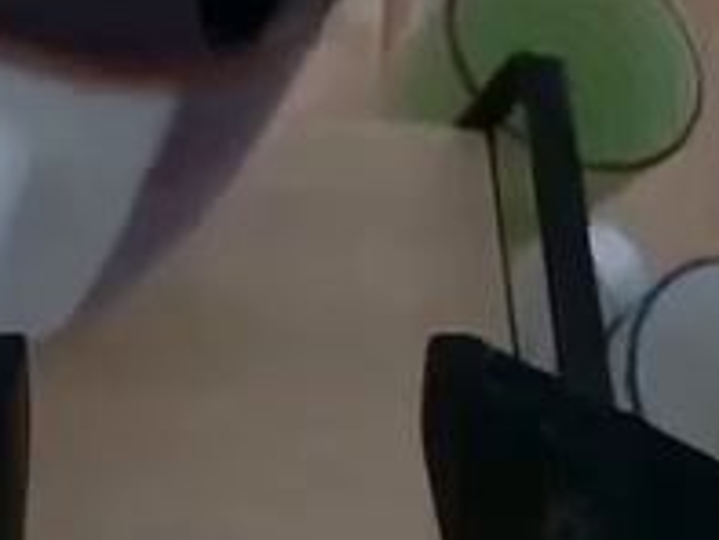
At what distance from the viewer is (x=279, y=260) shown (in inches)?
10.69

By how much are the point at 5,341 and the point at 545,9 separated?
32.9 centimetres

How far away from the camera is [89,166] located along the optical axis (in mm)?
150

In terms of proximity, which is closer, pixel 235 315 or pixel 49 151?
pixel 49 151

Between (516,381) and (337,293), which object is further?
(337,293)

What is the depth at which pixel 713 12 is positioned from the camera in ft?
1.864

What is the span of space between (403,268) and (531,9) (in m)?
0.152

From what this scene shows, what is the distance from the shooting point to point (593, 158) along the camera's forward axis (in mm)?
384

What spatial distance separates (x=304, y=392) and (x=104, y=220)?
0.362 ft

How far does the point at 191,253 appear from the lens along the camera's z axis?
26.4cm

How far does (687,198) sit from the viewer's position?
20.37 inches

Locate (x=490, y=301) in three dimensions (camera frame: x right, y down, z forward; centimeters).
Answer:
(2.9, 0.7, 28.7)

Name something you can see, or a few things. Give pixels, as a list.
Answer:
- lavender mug [5, 38]

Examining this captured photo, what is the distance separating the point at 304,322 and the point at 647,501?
192 mm

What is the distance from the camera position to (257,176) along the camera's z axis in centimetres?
27.7

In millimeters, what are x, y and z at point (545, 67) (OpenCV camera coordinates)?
(41, -47, 282)

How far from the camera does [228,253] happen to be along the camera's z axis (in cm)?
26.7

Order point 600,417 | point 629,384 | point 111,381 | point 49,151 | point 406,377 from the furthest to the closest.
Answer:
1. point 629,384
2. point 406,377
3. point 111,381
4. point 49,151
5. point 600,417
